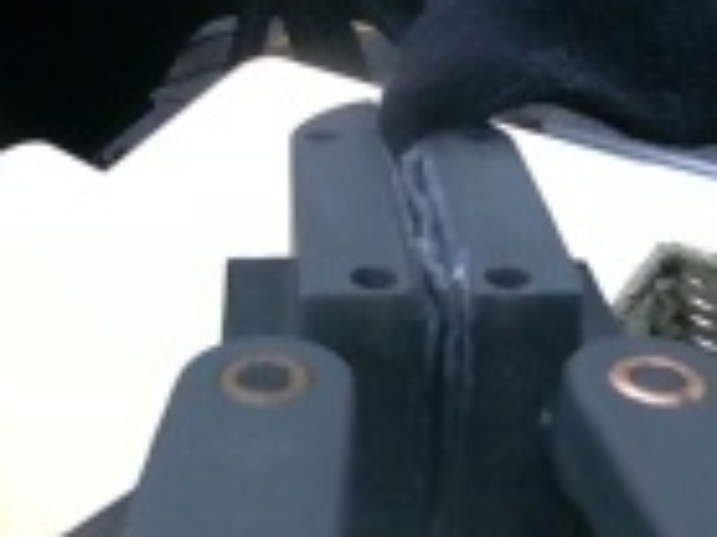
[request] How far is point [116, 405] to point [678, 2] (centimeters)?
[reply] 46.3
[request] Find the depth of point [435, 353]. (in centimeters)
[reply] 8.4
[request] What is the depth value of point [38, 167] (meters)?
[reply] 0.604
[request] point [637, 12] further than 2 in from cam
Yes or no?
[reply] Yes.
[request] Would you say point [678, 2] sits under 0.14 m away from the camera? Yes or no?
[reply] Yes.
